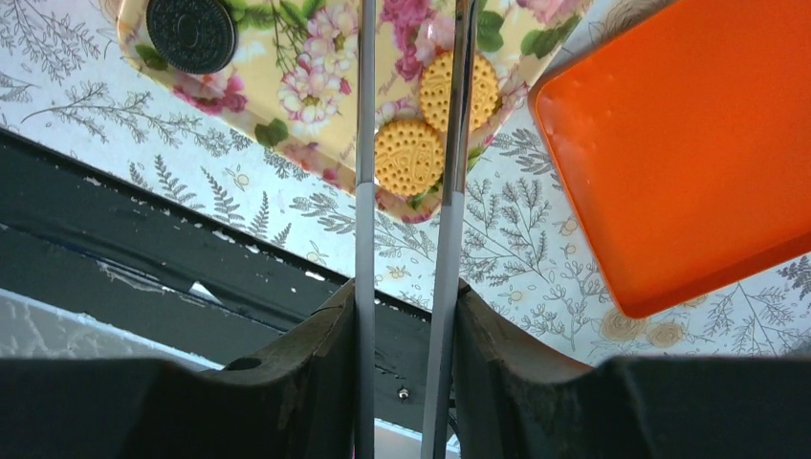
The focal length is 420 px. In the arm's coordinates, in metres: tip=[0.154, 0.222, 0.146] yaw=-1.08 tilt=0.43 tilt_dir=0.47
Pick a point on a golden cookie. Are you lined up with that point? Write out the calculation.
Golden cookie: at (409, 152)
Where the gripper would land: (408, 175)
Offset right in the image: about 0.001 m
Offset up in the image: about 0.015 m
Image right, in the arm's axes = (cos(yaw), sin(yaw)) = (cos(-1.08), sin(-1.08)) = (0.471, -0.882)
Image up, in the arm's axes = (-sin(yaw), cos(yaw)) = (0.882, 0.471)
Move = offset right * image right + offset up * image up = 0.001 * (0.471, -0.882) + 0.015 * (0.882, 0.471) = (0.014, 0.006) m
New position = tip + move = (0.154, 0.222) + (0.014, 0.006) = (0.168, 0.228) m
Length of the move = sqrt(0.014^2 + 0.006^2) = 0.015 m
Lined up (within 0.02 m)? 0.015 < 0.02, so yes
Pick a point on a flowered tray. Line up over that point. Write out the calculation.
Flowered tray: at (282, 93)
Where the gripper would land: (408, 175)
Offset right in the image: about -0.077 m
Offset up in the image: about 0.051 m
Image right, in the arm's axes = (cos(yaw), sin(yaw)) = (cos(-1.08), sin(-1.08)) = (0.471, -0.882)
Image up, in the arm's axes = (-sin(yaw), cos(yaw)) = (0.882, 0.471)
Move = offset right * image right + offset up * image up = -0.077 * (0.471, -0.882) + 0.051 * (0.882, 0.471) = (0.009, 0.092) m
New position = tip + move = (0.154, 0.222) + (0.009, 0.092) = (0.163, 0.314) m
Length of the move = sqrt(0.009^2 + 0.092^2) = 0.092 m
Lined up to begin with (within 0.02 m)? 0.092 >= 0.02, so no
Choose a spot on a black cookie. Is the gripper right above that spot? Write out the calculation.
Black cookie: at (189, 24)
Where the gripper would land: (408, 175)
Offset right in the image: about -0.119 m
Offset up in the image: about 0.090 m
Image right, in the arm's axes = (cos(yaw), sin(yaw)) = (cos(-1.08), sin(-1.08)) = (0.471, -0.882)
Image up, in the arm's axes = (-sin(yaw), cos(yaw)) = (0.882, 0.471)
Move = offset right * image right + offset up * image up = -0.119 * (0.471, -0.882) + 0.090 * (0.882, 0.471) = (0.023, 0.147) m
New position = tip + move = (0.154, 0.222) + (0.023, 0.147) = (0.177, 0.369) m
Length of the move = sqrt(0.023^2 + 0.147^2) = 0.149 m
Lined up (within 0.02 m)? 0.149 >= 0.02, so no
